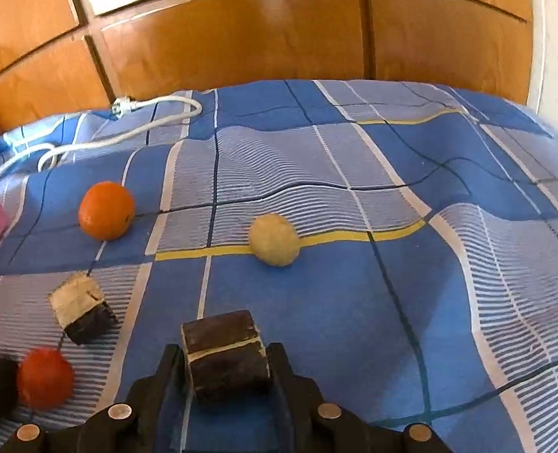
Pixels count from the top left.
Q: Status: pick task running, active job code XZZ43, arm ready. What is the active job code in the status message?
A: XZZ43
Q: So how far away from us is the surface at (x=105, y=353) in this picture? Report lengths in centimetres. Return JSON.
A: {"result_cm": 11.9}
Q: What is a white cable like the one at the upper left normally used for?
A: Carrying power or data
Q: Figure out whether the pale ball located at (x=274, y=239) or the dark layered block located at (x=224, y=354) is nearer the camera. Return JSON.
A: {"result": "dark layered block"}
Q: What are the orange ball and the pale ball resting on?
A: A blue striped cloth
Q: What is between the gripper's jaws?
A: A dark brown block with a pale stripe
